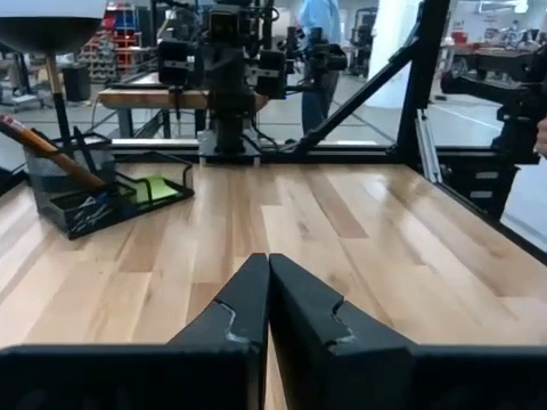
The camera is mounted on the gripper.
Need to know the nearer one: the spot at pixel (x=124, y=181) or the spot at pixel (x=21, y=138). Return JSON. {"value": "spot at pixel (x=21, y=138)"}
